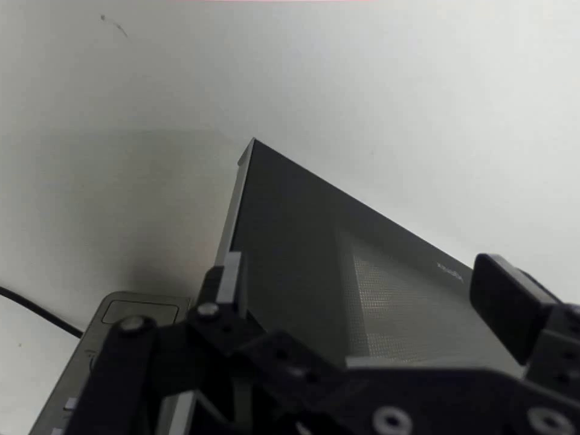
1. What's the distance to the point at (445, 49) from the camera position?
Close to 0.272 m.
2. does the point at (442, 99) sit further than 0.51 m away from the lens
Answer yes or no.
no
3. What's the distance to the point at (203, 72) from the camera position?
Somewhere near 0.280 m.
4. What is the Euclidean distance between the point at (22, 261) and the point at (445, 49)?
Estimated: 0.390 m.
